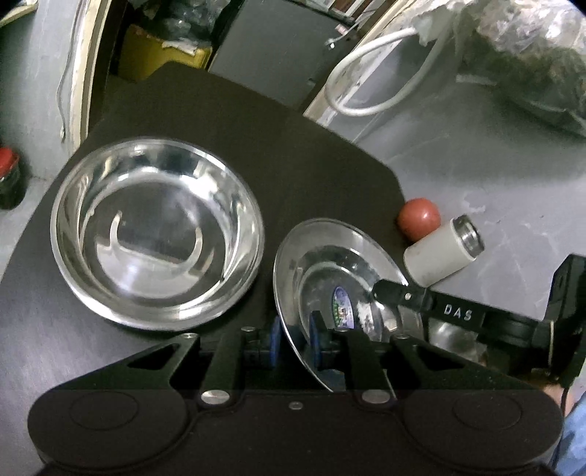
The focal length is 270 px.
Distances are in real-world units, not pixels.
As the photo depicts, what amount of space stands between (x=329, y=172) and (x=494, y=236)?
0.264 metres

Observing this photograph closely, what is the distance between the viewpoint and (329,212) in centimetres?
31.9

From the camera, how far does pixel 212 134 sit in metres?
0.275

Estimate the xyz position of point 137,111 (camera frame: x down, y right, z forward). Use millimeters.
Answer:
(-152, -172, 229)

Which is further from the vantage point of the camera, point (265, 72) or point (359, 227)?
point (265, 72)

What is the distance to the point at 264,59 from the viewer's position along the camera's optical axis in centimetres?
83.9

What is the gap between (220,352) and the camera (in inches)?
3.30

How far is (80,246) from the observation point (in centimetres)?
14.1

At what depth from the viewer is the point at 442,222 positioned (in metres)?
0.420

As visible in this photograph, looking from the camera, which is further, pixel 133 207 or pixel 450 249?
pixel 450 249

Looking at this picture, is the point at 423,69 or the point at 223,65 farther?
the point at 223,65

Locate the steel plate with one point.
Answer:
(322, 264)

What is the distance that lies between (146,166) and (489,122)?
517 millimetres

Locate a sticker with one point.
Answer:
(342, 302)

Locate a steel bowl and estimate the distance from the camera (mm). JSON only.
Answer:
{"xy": [157, 230], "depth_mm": 176}

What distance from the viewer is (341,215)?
331 millimetres

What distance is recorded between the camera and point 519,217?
292mm

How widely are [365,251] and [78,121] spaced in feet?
3.172

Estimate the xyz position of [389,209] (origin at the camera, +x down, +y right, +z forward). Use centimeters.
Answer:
(-6.7, 14.8, 41.5)

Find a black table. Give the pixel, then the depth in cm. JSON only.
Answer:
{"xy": [311, 176], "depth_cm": 33.7}

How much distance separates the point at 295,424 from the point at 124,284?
15.2 cm
